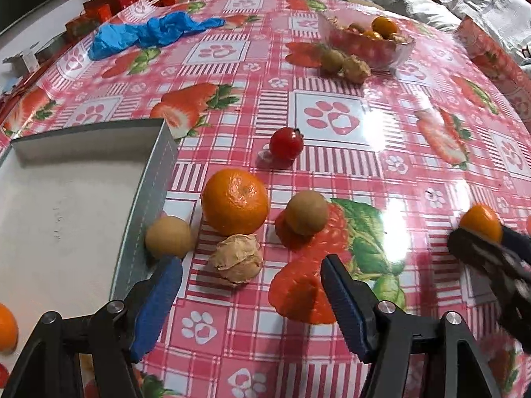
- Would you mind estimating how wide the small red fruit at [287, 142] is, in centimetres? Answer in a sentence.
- To grasp the small red fruit at [287, 142], the gripper must open about 2.3 cm.
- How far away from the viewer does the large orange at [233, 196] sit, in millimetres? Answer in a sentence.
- The large orange at [233, 196] is at a depth of 125 mm.
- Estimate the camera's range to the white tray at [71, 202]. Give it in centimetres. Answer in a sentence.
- The white tray at [71, 202] appears at a camera distance of 16.1 cm.
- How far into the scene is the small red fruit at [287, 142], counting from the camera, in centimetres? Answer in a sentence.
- Measured from the camera, the small red fruit at [287, 142] is 16.0 cm away.
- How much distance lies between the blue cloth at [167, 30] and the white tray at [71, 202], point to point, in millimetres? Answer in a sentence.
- The segment joining the blue cloth at [167, 30] and the white tray at [71, 202] has a length of 301 mm.
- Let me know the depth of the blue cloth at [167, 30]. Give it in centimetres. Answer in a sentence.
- The z-distance from the camera to the blue cloth at [167, 30] is 30.9 cm.
